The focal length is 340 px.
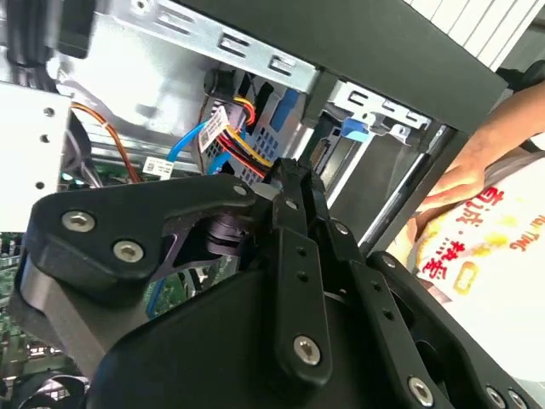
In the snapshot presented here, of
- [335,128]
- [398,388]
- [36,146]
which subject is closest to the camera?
[398,388]

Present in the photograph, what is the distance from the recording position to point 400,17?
0.461ft

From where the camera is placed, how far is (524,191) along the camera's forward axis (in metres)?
0.62

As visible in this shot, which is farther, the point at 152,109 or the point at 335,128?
the point at 152,109

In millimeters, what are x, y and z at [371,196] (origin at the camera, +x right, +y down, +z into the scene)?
(75, -5, 250)

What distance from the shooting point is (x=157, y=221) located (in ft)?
0.27

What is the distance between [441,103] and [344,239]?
115 mm

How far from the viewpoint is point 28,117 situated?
0.11 metres

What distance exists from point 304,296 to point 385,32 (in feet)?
0.40

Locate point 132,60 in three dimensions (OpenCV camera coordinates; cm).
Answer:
(-10.7, -11.0, 26.0)

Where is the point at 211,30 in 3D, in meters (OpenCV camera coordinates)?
(-0.020, -0.058, 0.113)

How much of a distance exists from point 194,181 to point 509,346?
778mm

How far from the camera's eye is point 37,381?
327mm

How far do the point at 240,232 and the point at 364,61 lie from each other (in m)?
0.09

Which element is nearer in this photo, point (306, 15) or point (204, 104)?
point (306, 15)

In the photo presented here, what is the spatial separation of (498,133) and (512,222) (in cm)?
21.1

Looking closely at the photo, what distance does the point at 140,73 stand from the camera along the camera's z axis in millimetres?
268

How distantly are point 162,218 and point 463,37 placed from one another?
0.46 metres

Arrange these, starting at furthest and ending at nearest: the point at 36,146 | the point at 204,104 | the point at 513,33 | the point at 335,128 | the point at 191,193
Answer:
the point at 513,33 > the point at 204,104 > the point at 335,128 > the point at 36,146 > the point at 191,193

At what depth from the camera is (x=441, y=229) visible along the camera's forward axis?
0.72 meters

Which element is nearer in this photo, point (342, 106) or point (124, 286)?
point (124, 286)

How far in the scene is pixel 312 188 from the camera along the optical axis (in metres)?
0.14

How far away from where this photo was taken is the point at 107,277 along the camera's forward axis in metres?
0.06
